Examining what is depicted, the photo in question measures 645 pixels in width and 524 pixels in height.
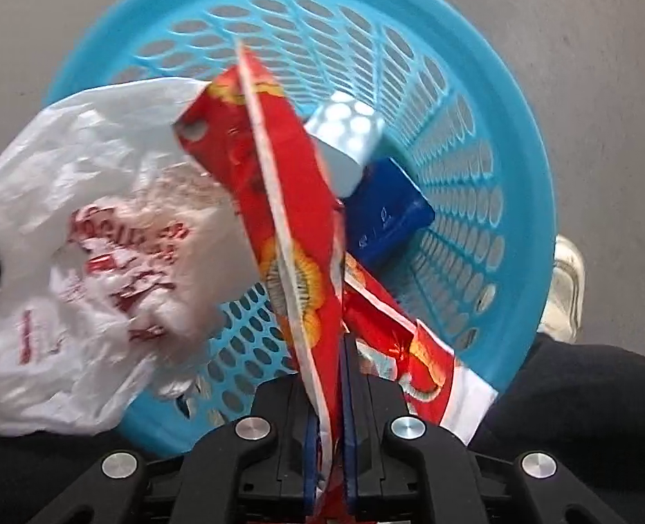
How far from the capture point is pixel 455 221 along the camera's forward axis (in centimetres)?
25.9

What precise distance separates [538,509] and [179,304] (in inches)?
5.23

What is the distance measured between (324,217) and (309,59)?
0.188 m

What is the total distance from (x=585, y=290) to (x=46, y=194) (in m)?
0.442

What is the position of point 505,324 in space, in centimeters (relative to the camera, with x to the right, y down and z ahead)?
(7.6, 2.7, 16.4)

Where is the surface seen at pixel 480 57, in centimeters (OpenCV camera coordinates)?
(5.9, -7.6, 13.8)

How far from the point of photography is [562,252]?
335 mm

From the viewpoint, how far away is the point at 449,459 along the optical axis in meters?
0.071

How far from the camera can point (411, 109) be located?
10.00 inches

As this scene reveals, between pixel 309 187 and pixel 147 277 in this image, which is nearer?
pixel 309 187

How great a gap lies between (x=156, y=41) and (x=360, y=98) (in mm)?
168

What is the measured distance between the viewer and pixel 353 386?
9.6 centimetres

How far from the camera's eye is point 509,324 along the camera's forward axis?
16.1 cm

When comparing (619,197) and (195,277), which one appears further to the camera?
(619,197)

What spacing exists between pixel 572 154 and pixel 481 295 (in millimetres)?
258

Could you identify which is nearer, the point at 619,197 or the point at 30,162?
the point at 30,162

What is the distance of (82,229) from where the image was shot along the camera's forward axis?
5.77 inches

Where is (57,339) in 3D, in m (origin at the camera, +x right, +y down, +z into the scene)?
(-0.097, 0.029, 0.132)

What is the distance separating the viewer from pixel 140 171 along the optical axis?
0.163 meters

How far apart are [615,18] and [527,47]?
4.74 inches

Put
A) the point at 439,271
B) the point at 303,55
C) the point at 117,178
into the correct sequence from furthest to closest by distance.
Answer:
the point at 439,271, the point at 303,55, the point at 117,178

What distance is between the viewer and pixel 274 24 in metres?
0.201

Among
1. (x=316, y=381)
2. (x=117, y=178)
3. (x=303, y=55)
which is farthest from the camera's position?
(x=303, y=55)
